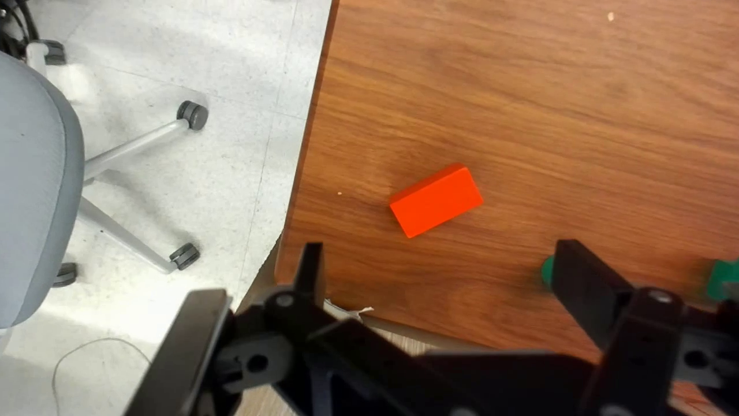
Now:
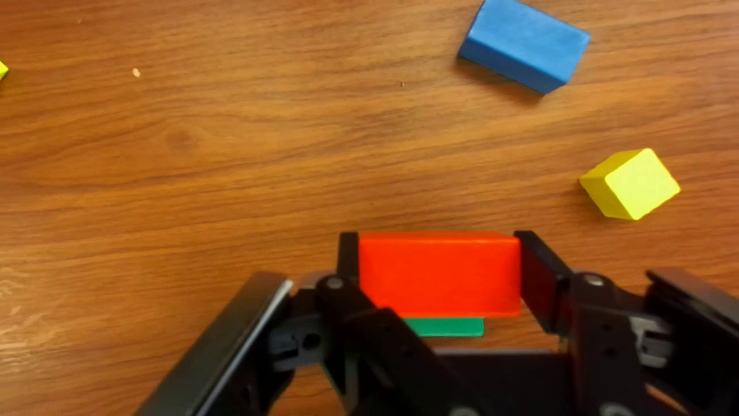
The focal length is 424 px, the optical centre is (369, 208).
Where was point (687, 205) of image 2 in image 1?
out of view
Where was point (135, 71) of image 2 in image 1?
[610, 15]
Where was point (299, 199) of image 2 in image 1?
[684, 176]
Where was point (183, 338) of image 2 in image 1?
[535, 246]
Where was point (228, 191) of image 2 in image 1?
[632, 147]
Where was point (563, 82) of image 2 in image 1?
out of view
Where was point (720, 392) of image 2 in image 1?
on the gripper
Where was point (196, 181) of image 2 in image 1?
[611, 129]
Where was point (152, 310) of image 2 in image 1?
[521, 216]
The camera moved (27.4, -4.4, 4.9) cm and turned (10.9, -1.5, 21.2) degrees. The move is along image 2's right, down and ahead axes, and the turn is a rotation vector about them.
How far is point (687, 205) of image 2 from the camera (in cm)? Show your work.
In image 1: out of view, so can't triangulate
Depth ~ 26.0 cm
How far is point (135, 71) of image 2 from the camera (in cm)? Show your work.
In image 1: (610, 15)
Lens distortion: small
With the camera's turn undone = (610, 15) rotated by (-10.9, 1.5, -21.2) degrees = (538, 33)
Disparity in x = 538 - 135 = 403 px
Pixels from centre = 538 - 369 = 169 px
Depth = (focal length * move right - pixels from centre * move ahead) / disparity = (424 * 27.4 - 169 * 4.9) / 403 = (11617.6 - 828.1) / 403 = 10789.5 / 403 = 26.8 cm
